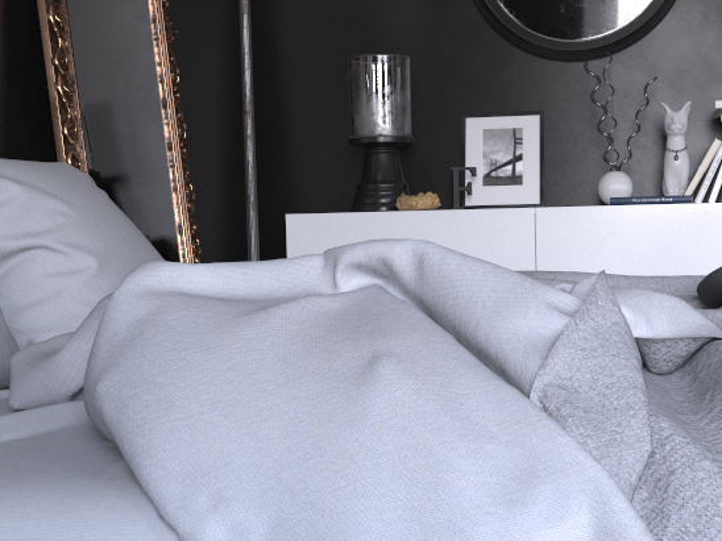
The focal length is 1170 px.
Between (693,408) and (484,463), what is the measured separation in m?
0.28

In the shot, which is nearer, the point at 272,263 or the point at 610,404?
the point at 610,404

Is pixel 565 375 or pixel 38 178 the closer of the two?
pixel 565 375

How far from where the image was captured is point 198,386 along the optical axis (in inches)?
47.1

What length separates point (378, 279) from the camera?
148cm

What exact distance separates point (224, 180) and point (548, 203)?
1.40 metres

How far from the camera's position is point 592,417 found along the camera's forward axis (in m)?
1.08

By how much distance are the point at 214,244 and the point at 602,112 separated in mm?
1750

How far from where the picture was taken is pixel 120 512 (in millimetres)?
1132

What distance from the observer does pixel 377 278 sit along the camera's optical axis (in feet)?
4.85

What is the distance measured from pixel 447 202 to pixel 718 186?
3.73ft

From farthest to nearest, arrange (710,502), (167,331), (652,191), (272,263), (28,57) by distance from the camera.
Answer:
(652,191) > (28,57) > (272,263) > (167,331) > (710,502)

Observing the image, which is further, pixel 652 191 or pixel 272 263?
pixel 652 191

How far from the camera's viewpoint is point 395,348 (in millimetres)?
1203

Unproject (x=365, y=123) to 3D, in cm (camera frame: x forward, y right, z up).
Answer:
(465, 2, 58)

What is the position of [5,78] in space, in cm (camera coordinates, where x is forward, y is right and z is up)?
(350, -103, 56)

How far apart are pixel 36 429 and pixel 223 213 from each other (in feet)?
12.0

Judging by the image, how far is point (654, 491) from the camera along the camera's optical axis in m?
1.02

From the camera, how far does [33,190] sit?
226 centimetres

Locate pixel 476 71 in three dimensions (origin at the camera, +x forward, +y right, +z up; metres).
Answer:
(4.85, 0.48, 0.82)

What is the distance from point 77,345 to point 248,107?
2.06 metres

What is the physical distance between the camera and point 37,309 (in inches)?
85.1

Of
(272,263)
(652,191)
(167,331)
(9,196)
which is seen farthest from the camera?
(652,191)
